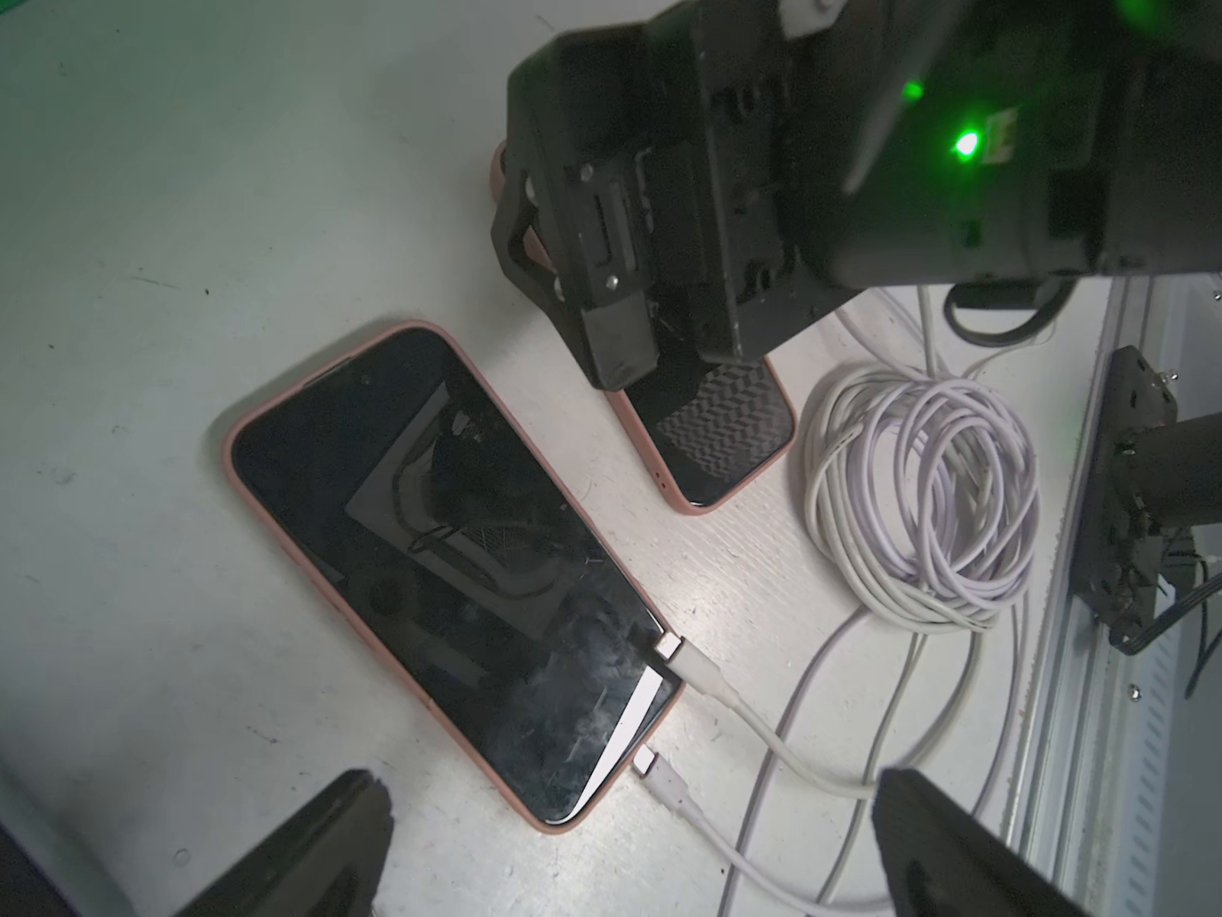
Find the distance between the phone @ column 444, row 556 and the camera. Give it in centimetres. Maybe 15.9 centimetres.
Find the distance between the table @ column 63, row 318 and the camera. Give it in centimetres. Maybe 13.8 centimetres.
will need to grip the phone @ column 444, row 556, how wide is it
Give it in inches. I'd say 2.9 inches.
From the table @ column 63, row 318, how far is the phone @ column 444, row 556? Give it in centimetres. ~11.9 centimetres
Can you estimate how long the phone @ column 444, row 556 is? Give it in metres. 0.154 metres.
